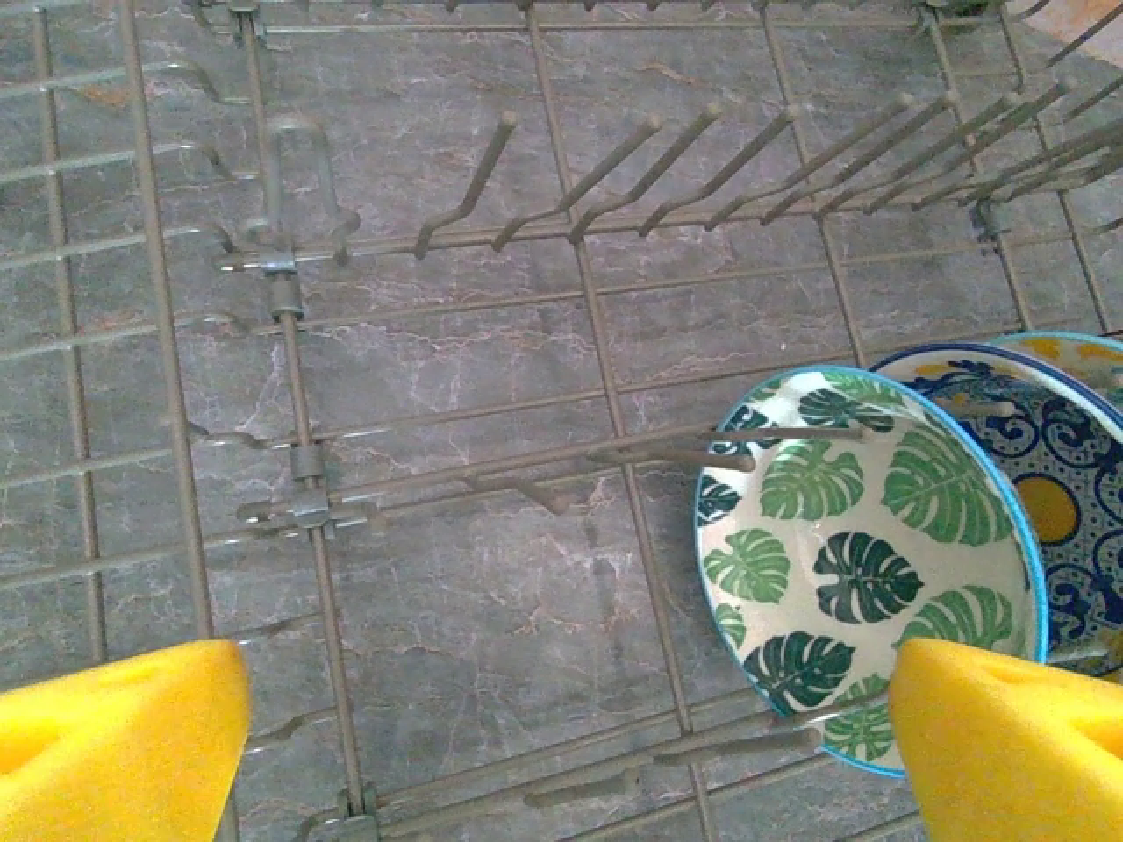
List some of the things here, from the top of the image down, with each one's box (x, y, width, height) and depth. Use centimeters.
metal dish rack: [0, 0, 1123, 842], 27.3 cm
blue patterned bowl: [876, 342, 247, 305], 22.1 cm
green leaf pattern bowl: [695, 367, 353, 410], 26.1 cm

